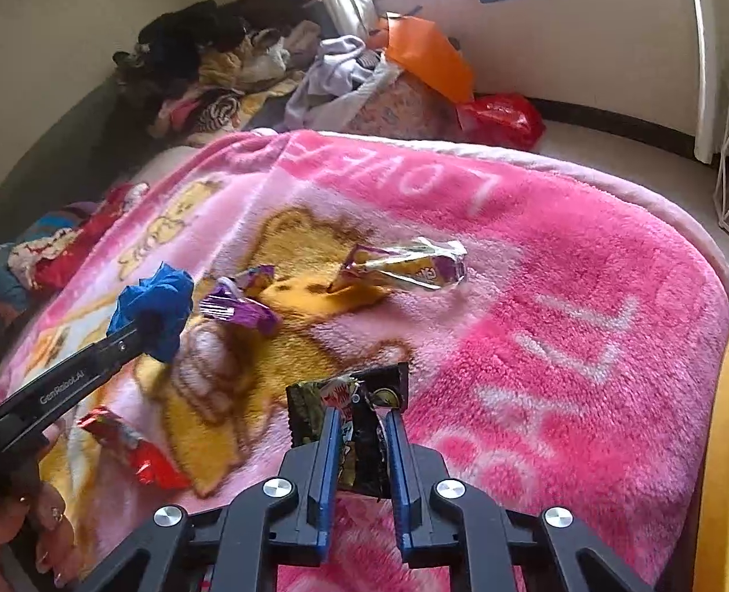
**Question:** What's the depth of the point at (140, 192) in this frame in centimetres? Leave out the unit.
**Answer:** 77.8

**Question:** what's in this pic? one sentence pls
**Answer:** A gripper over a pink fuzzy blanket with a bear design, with several snack wrappers lying on it and another gripper tool holding something blue on the left.

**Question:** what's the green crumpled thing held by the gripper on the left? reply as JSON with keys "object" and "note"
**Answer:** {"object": "crumpled blue item, looks like thin plastic or cloth", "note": "it's blue, not green"}

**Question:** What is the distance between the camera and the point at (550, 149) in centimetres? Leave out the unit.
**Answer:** 108.1

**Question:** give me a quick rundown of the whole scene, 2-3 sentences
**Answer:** A bed or similar soft surface is covered with a pink plush blanket that has bears and white lettering on it, and a few shiny wrappers are scattered on top. Two black grippers reach in, one at the bottom by a dark packet and one at the left, with a person's hand near it, holding a crumpled blue item. Behind the blanket there's a messy pile of clothes plus some orange and red bags near the wall.

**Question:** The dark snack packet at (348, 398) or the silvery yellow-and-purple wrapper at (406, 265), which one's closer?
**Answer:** dark snack packet

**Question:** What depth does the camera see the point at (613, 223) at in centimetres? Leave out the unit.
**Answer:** 16.6

